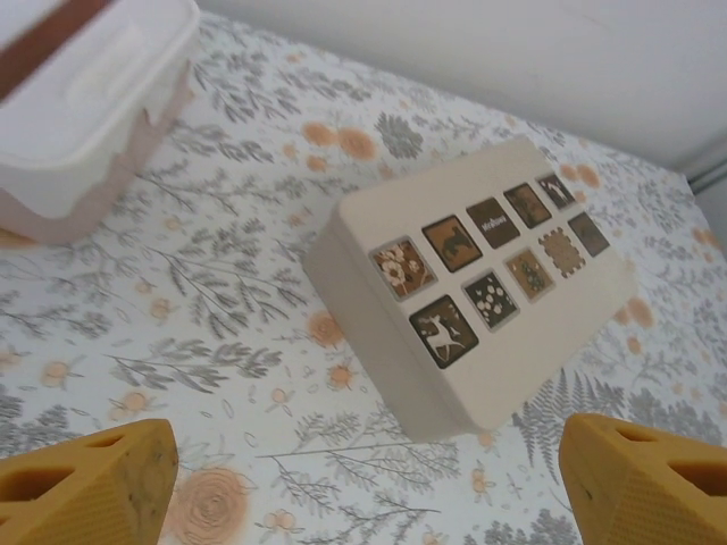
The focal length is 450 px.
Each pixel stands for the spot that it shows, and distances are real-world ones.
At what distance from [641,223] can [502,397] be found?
48.0cm

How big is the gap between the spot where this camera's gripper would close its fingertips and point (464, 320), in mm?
214

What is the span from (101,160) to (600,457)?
11.00 inches

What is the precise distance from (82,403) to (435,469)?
0.797 feet

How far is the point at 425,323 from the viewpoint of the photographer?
0.929ft

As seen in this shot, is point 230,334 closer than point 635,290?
Yes

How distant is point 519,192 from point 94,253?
334 millimetres

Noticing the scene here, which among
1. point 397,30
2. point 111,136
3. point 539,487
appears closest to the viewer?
point 111,136

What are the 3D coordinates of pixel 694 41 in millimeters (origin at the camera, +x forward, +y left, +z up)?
(574, -435, 299)

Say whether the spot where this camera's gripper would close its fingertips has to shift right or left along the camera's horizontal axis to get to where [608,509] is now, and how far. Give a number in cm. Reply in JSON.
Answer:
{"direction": "right", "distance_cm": 4.2}

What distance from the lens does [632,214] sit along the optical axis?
2.041 ft

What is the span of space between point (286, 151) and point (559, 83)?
43.1cm

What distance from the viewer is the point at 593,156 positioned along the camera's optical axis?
2.134 feet

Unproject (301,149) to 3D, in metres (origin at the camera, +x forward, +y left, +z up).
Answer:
(0.420, 0.054, 0.116)

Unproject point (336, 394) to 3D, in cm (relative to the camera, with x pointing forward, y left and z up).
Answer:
(32.9, 1.6, -9.0)

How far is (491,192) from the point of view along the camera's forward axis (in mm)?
369

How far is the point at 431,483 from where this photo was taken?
1.075 feet

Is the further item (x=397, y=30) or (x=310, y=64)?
(x=397, y=30)

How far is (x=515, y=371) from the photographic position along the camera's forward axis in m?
0.296

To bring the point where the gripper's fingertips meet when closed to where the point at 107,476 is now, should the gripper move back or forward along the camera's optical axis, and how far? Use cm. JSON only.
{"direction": "back", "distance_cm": 2.2}

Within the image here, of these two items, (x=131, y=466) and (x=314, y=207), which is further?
(x=314, y=207)

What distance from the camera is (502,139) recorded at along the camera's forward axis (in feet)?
1.867

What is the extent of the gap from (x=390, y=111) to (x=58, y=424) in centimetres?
41.8

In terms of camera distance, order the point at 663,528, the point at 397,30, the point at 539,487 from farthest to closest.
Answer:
the point at 397,30, the point at 539,487, the point at 663,528

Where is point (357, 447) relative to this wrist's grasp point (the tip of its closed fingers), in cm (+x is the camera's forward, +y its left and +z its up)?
(22.4, 0.3, -9.0)

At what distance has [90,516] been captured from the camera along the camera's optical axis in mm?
67

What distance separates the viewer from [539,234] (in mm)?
370
